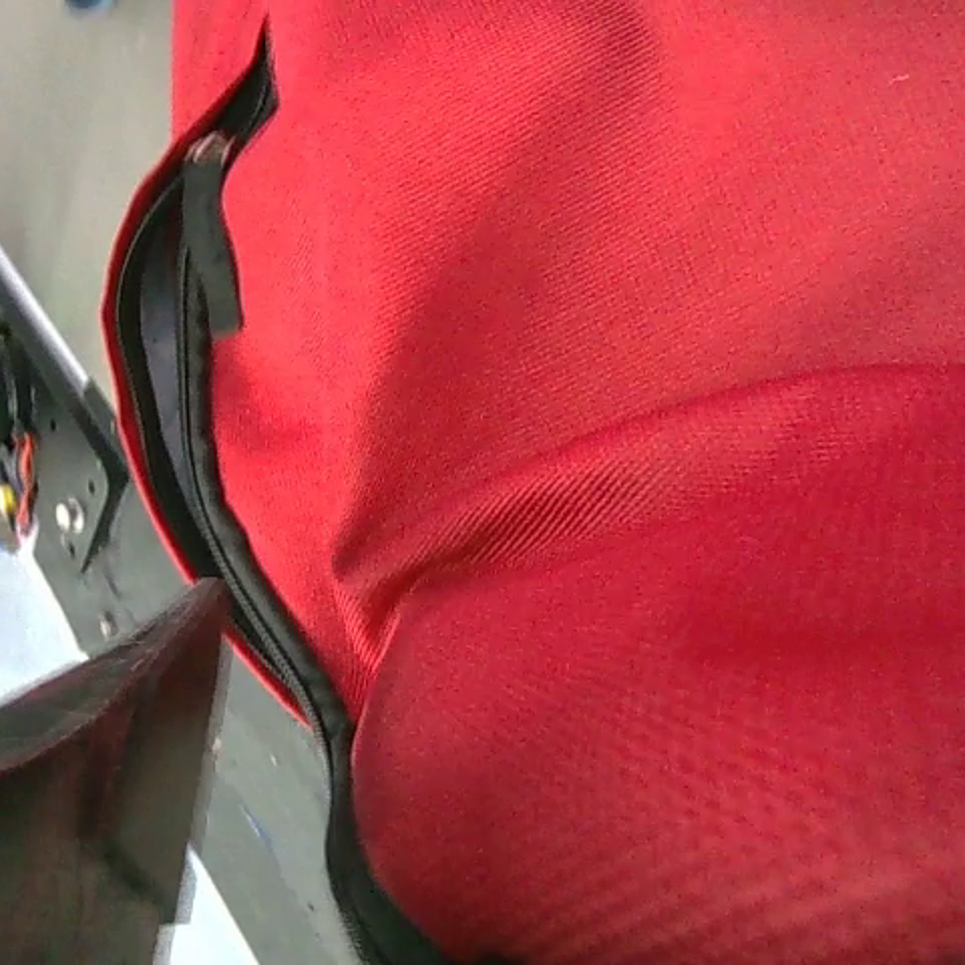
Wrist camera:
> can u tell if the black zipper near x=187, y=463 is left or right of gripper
left
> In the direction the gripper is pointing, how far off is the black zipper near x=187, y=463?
5.3 cm
